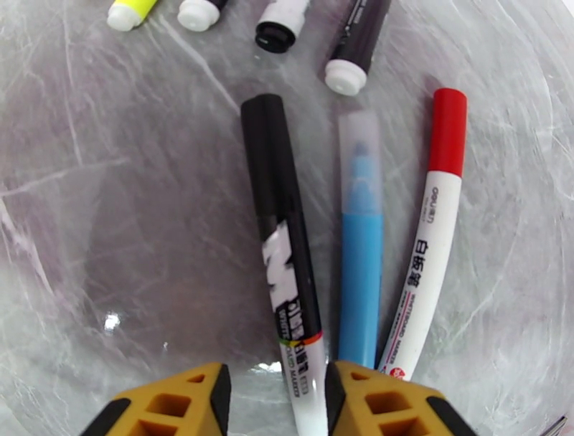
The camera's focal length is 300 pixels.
Prompt: If the arms must not cross, with one working from the image's left and the other from its right, which object goes to the left arm, the black cap at (267, 143) or the whiteboard marker at (426, 265)?
Response: the black cap

Prompt: Taking x as the pixel column, increasing rightward, which object would argmin over x return: the whiteboard marker at (426, 265) or the black cap at (267, 143)?
Response: the black cap

